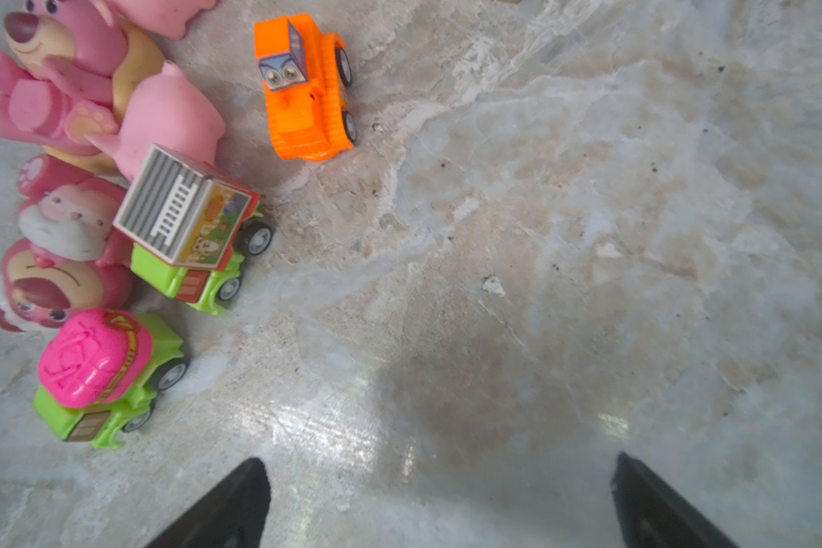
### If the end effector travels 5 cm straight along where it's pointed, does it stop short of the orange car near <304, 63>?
Yes

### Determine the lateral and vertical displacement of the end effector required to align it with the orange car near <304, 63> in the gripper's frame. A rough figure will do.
5 cm left, then 9 cm up

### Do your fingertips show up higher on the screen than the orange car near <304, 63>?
No

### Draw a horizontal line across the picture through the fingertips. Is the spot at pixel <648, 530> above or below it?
Below

